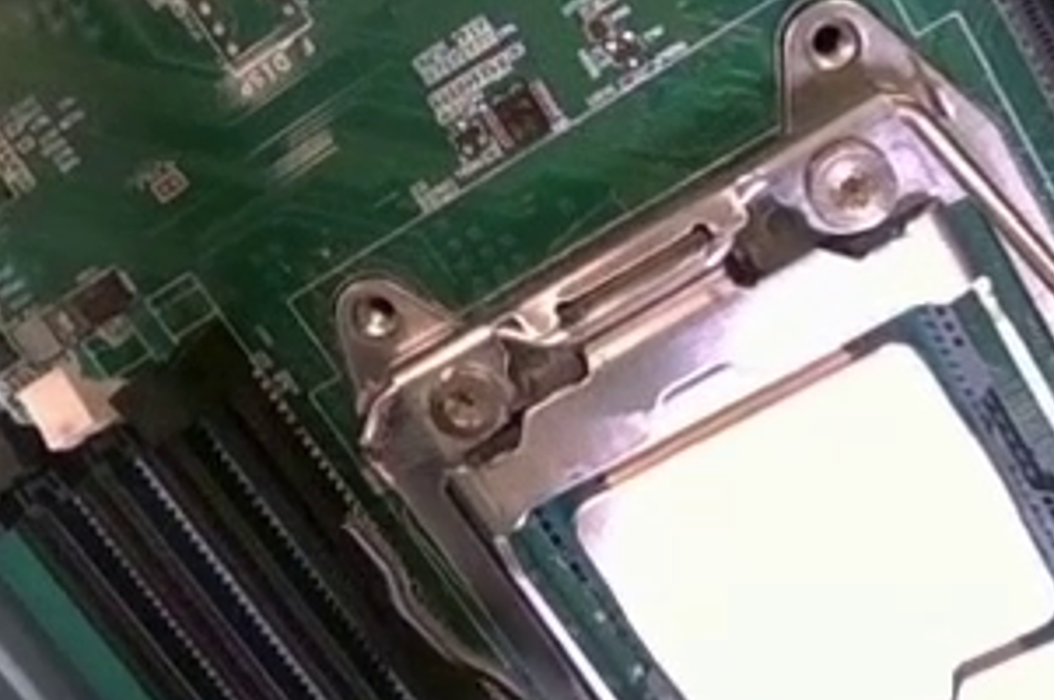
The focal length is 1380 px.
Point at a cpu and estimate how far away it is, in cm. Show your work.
Pixel: (835, 540)
Edge pixels: (658, 660), (998, 480)
Size in pixels = sqrt((998 - 658)^2 + (660 - 480)^2) = 385 px
Actual size: about 4.2 cm
Depth = focal length * actual size / size in pixels = 1380 * 4.2 / 385 = 15.1 cm
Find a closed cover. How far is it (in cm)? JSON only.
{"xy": [709, 383], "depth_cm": 14.5}
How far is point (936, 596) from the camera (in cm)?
15.0
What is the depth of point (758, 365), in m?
0.143
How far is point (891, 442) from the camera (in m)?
0.144
